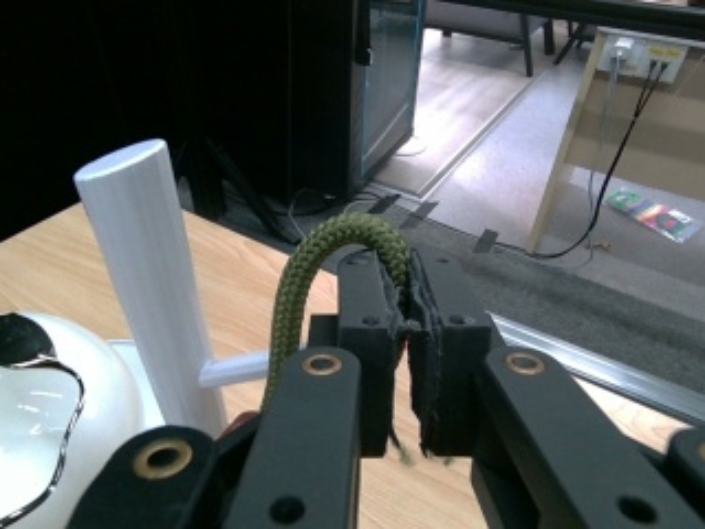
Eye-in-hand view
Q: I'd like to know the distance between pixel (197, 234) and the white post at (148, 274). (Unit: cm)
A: 41.0
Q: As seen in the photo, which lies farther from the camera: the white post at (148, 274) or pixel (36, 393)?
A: pixel (36, 393)
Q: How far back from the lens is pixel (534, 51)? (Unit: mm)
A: 3111
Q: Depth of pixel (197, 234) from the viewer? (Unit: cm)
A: 50.7
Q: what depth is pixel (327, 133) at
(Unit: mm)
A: 1483
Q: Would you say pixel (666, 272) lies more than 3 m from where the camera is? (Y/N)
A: N
